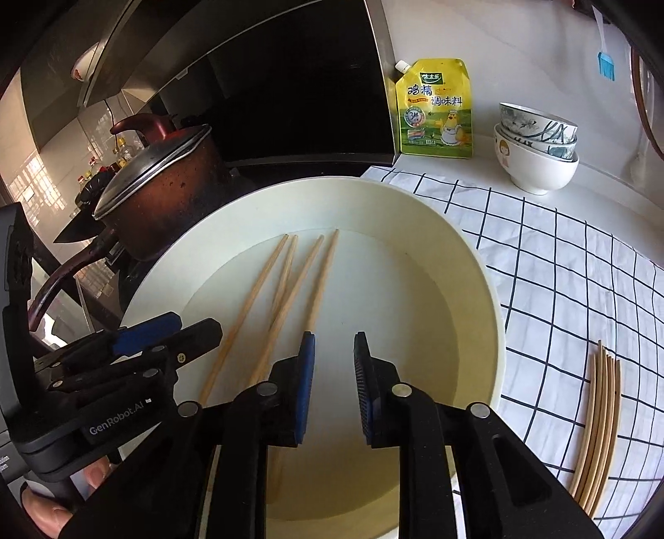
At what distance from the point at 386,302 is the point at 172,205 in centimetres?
23.0

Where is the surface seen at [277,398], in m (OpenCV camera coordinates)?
(-0.018, 0.037, 0.075)

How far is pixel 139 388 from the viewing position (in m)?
0.07

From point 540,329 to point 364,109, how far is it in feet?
1.20

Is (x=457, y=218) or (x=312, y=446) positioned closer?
(x=312, y=446)

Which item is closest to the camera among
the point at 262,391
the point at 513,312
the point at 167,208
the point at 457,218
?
the point at 262,391

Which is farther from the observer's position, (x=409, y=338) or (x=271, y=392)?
(x=409, y=338)

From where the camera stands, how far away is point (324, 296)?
208 millimetres

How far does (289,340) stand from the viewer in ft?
0.62

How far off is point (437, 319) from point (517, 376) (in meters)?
0.08

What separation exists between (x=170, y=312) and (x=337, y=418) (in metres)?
0.14

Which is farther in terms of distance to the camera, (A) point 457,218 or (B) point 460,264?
(A) point 457,218

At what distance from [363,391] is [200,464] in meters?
0.06

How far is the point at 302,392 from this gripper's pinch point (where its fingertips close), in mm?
51

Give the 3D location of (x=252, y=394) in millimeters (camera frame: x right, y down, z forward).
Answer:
(-26, 36, 74)

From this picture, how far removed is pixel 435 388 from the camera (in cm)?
14.4

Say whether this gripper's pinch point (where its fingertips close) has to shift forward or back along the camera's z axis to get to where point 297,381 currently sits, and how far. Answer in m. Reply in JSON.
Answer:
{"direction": "back", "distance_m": 0.044}

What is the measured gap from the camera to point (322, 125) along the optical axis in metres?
0.37

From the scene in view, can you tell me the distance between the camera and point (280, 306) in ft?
0.69

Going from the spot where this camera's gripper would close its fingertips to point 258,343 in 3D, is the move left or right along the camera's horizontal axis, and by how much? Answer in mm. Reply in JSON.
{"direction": "left", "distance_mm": 61}

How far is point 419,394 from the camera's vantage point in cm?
7.5

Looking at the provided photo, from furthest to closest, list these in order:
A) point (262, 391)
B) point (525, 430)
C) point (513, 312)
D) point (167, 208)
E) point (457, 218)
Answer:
point (457, 218), point (167, 208), point (513, 312), point (525, 430), point (262, 391)

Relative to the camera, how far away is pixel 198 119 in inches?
18.17

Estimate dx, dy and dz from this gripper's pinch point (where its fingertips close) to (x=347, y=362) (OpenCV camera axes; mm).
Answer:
(8, 18, 42)

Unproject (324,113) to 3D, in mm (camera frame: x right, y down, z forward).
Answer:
(-15, -279, 353)

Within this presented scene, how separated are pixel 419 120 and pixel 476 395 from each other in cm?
39.3

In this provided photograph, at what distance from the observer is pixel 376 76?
0.27 m
